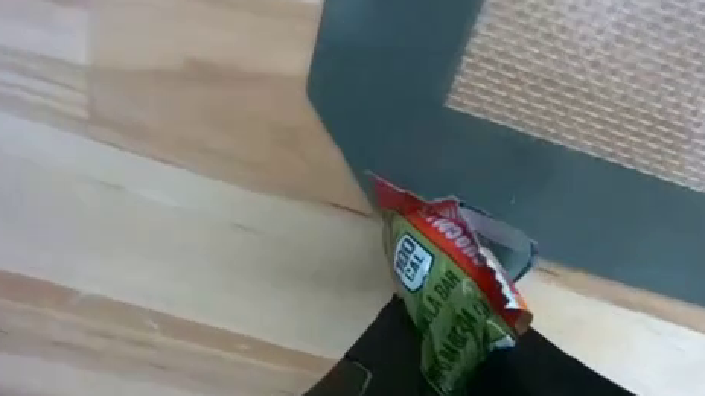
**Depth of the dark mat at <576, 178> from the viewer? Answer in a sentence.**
From the viewpoint of this photo, the dark mat at <576, 178> is 0.097 m away.

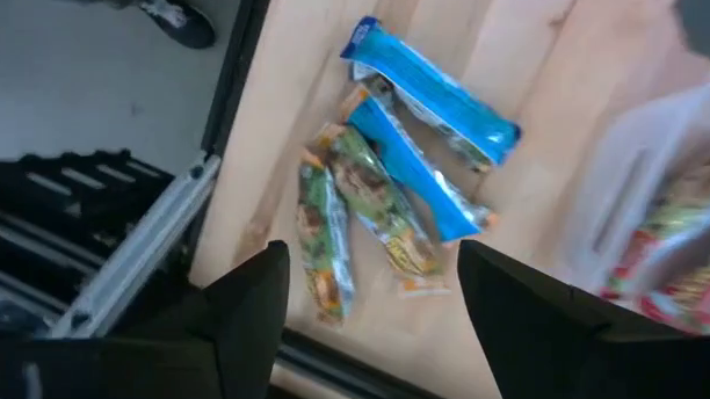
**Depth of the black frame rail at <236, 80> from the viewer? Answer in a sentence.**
From the viewpoint of this photo, the black frame rail at <236, 80> is 0.271 m away.

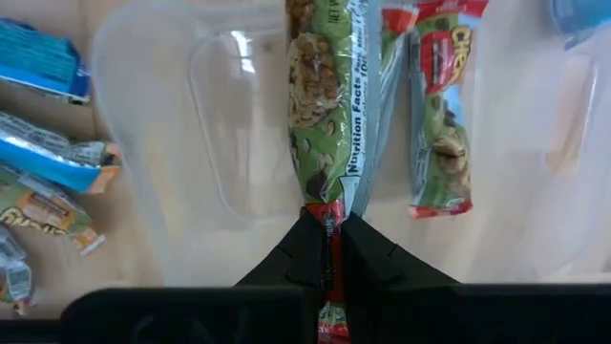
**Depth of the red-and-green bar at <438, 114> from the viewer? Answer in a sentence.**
From the viewpoint of this photo, the red-and-green bar at <438, 114> is 0.173 m away.

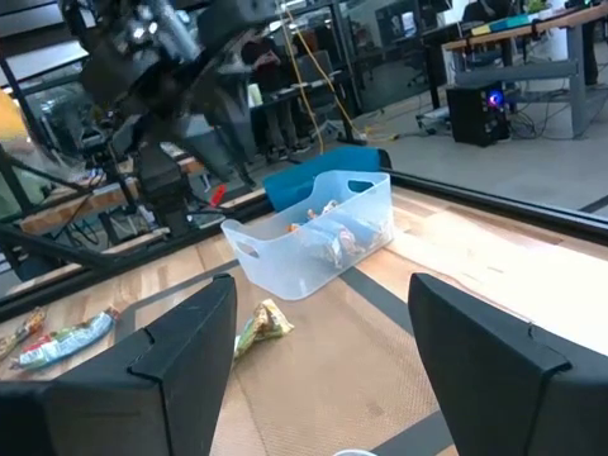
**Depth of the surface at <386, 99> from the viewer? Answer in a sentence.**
From the viewpoint of this photo, the surface at <386, 99> is 5.561 m away.

